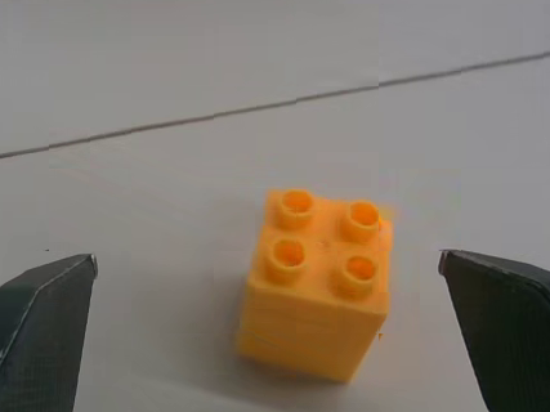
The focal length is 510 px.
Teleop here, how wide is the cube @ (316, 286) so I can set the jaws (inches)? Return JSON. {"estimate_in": 1.1}
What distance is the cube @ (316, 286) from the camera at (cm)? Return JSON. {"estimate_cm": 10.6}
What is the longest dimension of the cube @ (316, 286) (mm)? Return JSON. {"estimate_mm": 43}
